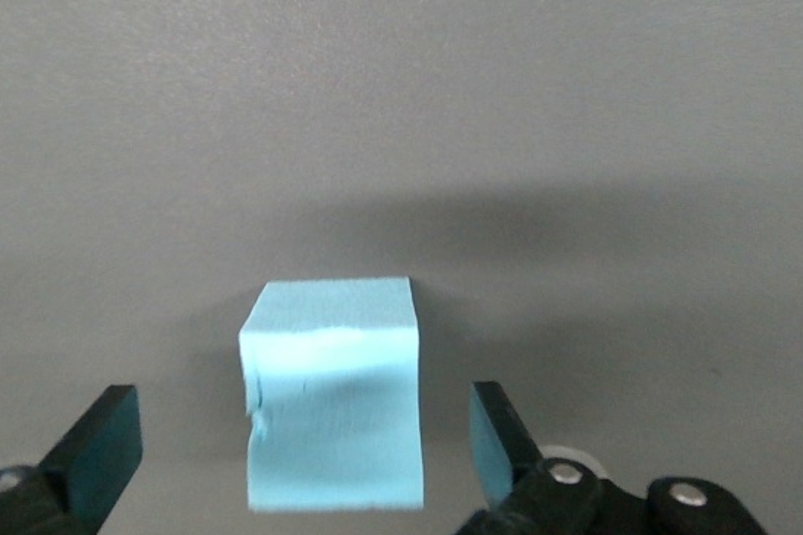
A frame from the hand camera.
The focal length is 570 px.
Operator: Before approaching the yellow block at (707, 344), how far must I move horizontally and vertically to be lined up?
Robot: The camera can't see the yellow block from here.
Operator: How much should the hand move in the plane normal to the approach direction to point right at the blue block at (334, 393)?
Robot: You'd go 0.3 inches to the right and 0.3 inches up.
